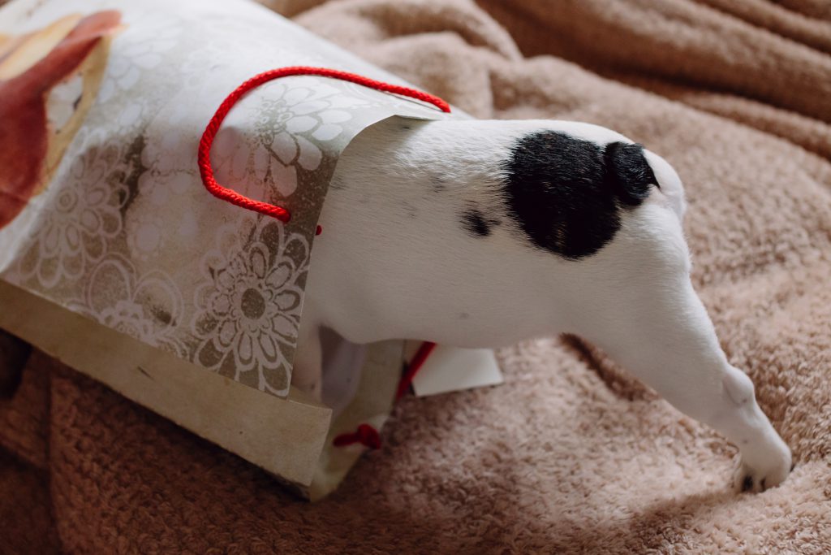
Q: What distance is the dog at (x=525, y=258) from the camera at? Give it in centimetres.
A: 42.1 cm
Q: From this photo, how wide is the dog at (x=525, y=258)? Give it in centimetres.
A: 10.4 cm
